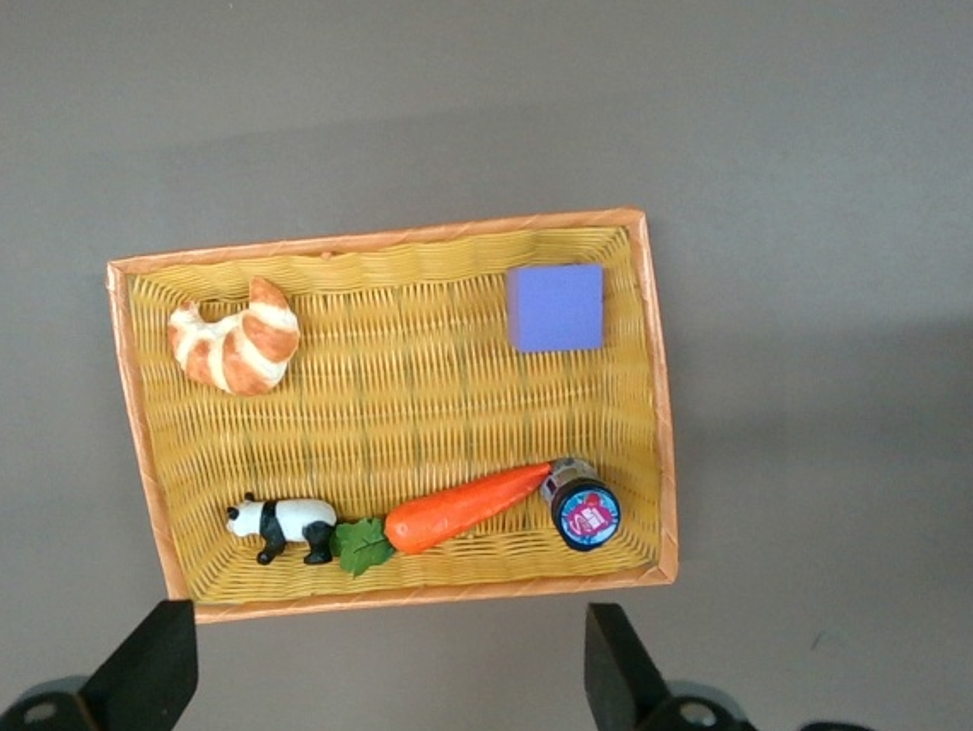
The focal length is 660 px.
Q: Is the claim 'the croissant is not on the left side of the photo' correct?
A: no
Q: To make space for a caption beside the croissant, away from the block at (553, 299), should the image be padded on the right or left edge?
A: left
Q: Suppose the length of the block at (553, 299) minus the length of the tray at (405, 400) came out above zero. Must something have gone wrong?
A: yes
